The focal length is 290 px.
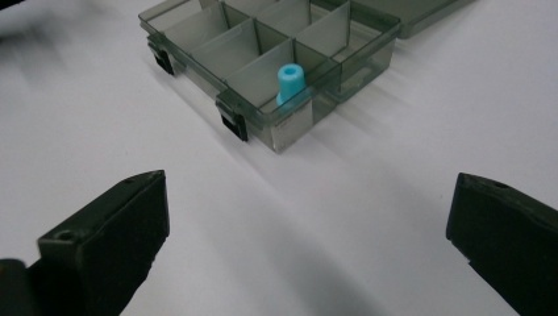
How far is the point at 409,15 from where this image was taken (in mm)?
270

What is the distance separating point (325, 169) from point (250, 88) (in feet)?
0.267

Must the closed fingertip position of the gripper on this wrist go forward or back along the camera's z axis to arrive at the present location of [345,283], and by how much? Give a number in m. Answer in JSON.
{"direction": "forward", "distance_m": 0.035}

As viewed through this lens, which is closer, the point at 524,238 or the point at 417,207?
the point at 524,238

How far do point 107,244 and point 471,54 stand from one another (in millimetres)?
278

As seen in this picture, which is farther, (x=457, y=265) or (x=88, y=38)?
(x=88, y=38)

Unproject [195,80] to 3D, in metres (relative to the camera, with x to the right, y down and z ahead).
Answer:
(-0.074, -0.068, 0.253)

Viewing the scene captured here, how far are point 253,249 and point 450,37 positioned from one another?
243 mm

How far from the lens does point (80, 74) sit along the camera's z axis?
1.000 ft

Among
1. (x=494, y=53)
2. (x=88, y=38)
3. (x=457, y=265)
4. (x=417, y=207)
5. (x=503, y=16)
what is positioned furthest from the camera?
(x=88, y=38)

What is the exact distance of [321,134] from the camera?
207mm

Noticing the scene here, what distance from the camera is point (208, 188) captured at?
0.639ft

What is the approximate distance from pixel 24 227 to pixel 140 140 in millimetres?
98

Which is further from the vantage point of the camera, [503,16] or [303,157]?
[503,16]

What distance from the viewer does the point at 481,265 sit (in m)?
0.077

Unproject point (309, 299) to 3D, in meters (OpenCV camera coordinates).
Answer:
(0.016, 0.072, 0.146)

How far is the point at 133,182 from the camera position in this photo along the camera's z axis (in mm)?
79

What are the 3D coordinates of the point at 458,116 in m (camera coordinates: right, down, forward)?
(0.125, -0.029, 0.198)

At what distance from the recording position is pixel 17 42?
0.374 meters

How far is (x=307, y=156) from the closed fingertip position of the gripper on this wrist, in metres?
0.087

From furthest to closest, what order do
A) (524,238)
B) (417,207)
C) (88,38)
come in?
(88,38) > (417,207) > (524,238)

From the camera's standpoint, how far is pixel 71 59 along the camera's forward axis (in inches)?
12.86

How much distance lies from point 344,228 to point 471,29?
0.220m

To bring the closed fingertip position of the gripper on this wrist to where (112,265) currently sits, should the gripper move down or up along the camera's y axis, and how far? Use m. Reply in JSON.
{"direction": "down", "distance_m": 0.017}

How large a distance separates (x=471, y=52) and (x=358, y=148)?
0.137m

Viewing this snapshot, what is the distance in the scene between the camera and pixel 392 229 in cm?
15.9

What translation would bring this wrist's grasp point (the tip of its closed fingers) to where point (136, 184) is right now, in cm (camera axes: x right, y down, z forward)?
(-4.7, 0.1, -3.6)
